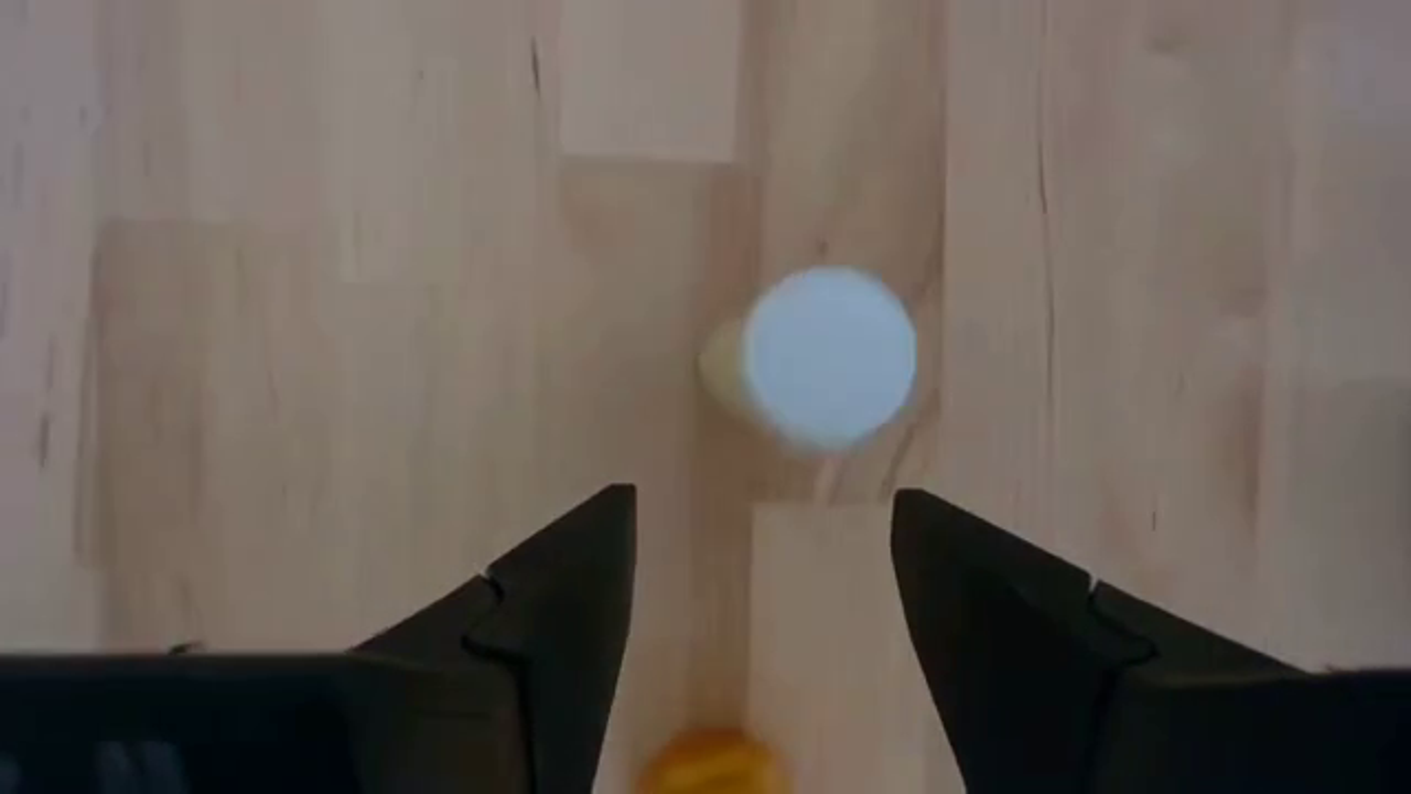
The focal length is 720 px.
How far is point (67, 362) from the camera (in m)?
0.143
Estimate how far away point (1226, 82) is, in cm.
19.0
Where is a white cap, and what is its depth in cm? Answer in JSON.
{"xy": [827, 358], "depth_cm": 10.5}
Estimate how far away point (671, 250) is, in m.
0.165
